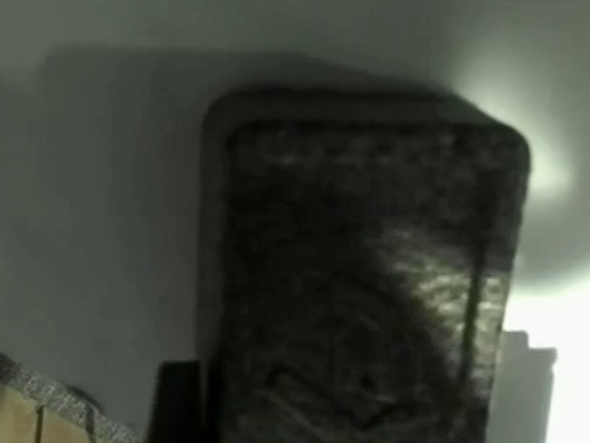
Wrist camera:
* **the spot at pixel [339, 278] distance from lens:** 0.150 m
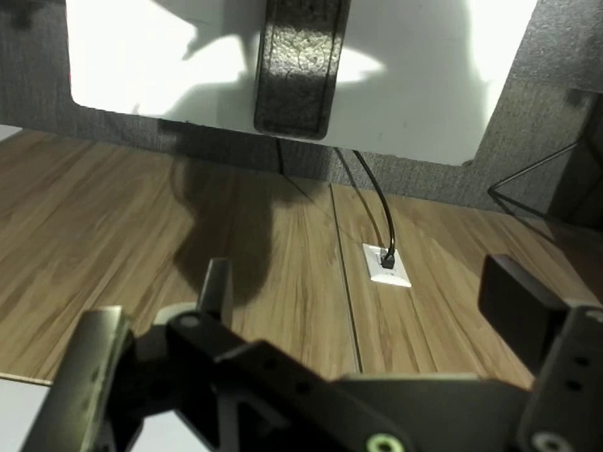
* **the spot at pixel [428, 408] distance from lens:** 0.090 m
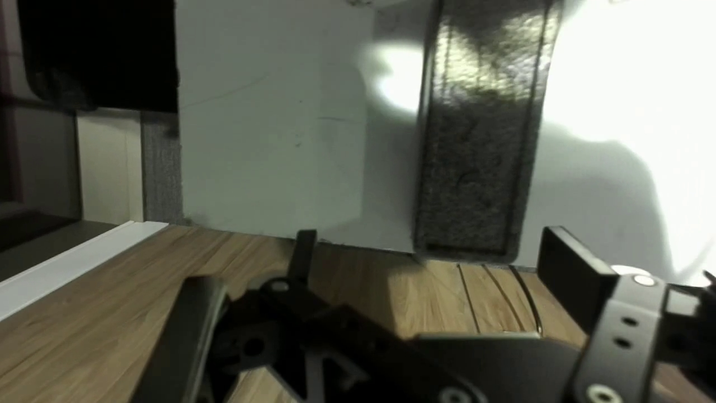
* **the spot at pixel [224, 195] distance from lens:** 0.236 m
